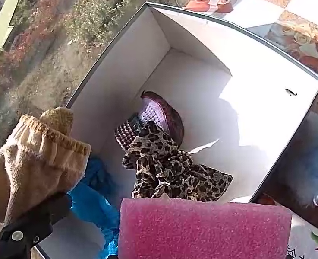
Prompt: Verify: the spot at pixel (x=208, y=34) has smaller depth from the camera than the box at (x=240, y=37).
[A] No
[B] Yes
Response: [A]

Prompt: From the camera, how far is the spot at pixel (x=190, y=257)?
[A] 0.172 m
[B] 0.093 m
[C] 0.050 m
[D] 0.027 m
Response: [B]

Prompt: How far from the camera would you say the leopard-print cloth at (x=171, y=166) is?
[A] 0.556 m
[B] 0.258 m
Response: [B]

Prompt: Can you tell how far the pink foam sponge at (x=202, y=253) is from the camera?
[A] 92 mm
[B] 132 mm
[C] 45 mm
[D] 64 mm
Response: [A]

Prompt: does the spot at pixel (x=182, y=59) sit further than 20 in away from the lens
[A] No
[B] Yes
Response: [A]

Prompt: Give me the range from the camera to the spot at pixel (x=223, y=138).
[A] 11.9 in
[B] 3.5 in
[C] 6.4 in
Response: [A]

